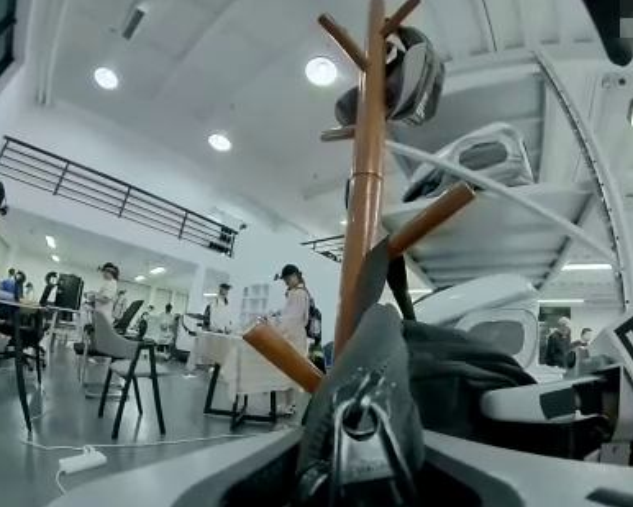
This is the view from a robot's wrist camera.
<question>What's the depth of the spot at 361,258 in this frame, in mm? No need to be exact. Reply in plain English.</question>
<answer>Somewhere near 188 mm.</answer>
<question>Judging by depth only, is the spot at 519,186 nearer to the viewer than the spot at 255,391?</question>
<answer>Yes.</answer>
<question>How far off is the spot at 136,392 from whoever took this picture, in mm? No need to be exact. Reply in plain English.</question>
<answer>It's 1505 mm away.</answer>
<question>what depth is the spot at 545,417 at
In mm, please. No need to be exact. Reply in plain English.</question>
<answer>108 mm.</answer>
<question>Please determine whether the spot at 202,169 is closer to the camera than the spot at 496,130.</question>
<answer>No.</answer>
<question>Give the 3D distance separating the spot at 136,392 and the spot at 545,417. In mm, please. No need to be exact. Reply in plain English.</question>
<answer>About 2300 mm, straight-line.</answer>
